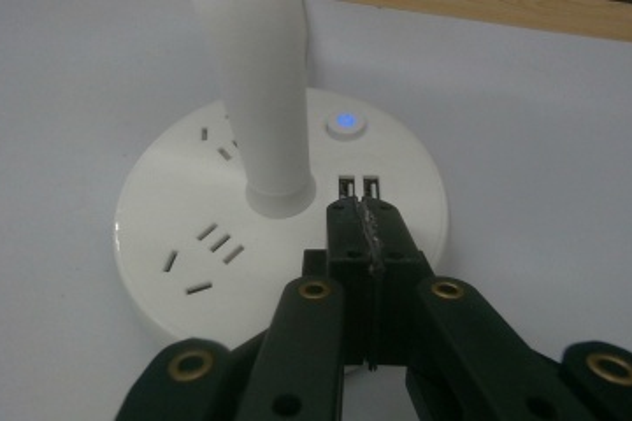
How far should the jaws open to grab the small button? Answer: 0.6 in
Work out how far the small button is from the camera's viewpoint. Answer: 5.9 in
